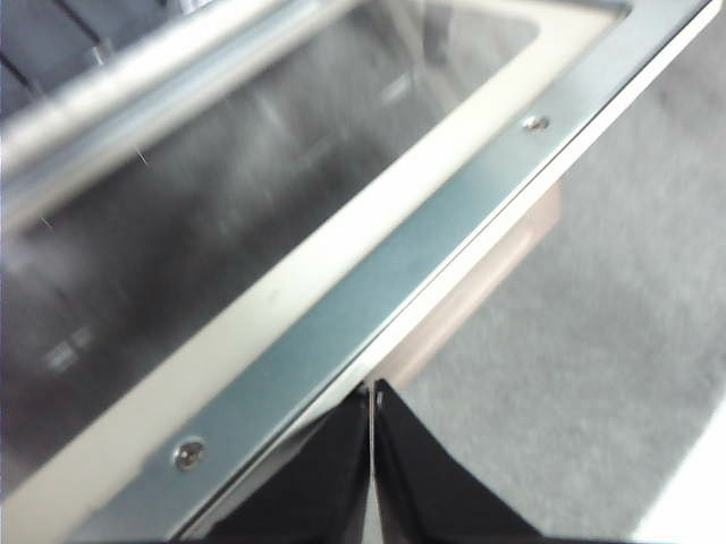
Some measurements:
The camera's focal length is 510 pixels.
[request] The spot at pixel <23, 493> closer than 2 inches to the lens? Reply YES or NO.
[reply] NO
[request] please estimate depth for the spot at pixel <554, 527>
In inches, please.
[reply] around 9.3 inches
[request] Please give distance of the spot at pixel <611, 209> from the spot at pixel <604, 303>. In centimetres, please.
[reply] around 5.6 centimetres
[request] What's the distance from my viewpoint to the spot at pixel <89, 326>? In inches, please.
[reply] around 8.6 inches
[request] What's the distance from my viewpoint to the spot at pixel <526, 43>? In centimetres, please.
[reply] around 18.9 centimetres
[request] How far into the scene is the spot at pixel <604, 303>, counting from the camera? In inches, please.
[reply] around 10.7 inches
